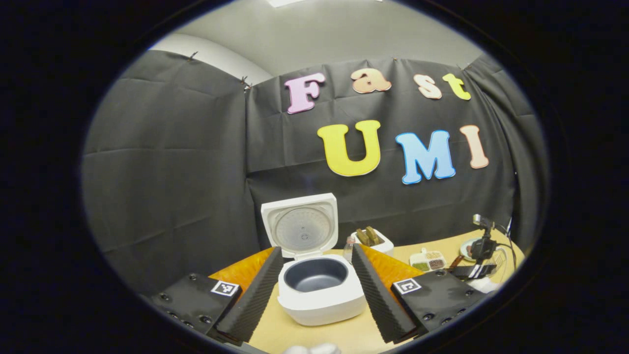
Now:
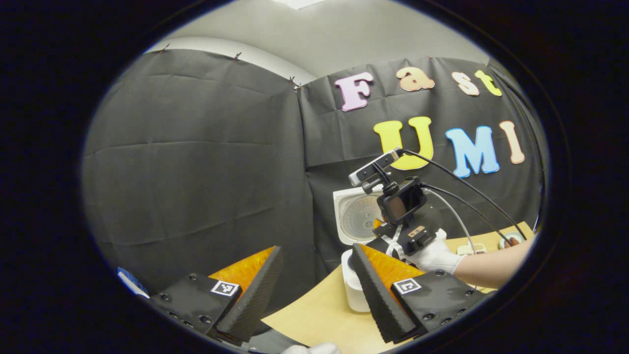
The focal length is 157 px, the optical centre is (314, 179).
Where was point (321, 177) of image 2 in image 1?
[263, 183]
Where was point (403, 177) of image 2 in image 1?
[347, 184]
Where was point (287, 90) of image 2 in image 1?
[235, 90]
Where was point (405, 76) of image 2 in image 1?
[360, 78]
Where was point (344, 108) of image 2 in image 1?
[289, 110]
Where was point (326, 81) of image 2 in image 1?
[277, 82]
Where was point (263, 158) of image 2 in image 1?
[200, 164]
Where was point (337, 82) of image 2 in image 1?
[287, 83]
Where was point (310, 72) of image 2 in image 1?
[268, 71]
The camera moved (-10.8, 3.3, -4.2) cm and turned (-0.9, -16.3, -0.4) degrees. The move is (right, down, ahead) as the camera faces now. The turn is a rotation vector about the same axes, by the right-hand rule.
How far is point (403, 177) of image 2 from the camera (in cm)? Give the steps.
Same point in image 1: (347, 184)
Lens distortion: too large to triangulate
Estimated depth ≈ 85.8 cm
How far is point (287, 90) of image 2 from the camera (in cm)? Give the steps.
Same point in image 1: (235, 90)
Lens distortion: too large to triangulate
Estimated depth ≈ 120.5 cm
